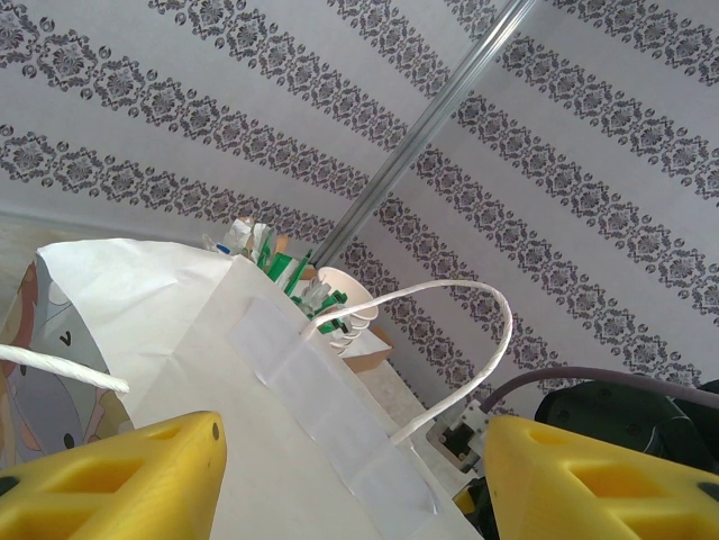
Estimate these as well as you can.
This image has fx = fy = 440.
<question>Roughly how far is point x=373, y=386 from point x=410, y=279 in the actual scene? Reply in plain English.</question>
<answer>The 3D distance between point x=373, y=386 and point x=410, y=279 comes to 26.9 cm.</answer>
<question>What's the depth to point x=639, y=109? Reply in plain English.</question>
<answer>Point x=639, y=109 lies at roughly 73.5 cm from the camera.</answer>
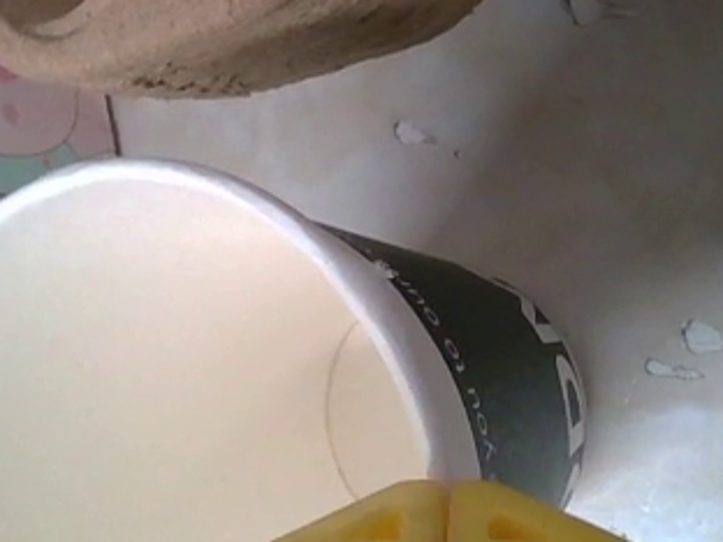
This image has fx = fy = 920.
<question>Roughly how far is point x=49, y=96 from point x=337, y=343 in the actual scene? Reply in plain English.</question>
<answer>The 3D distance between point x=49, y=96 and point x=337, y=343 comes to 12.8 cm.</answer>
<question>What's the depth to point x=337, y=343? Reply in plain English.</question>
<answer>Point x=337, y=343 lies at roughly 18.0 cm from the camera.</answer>
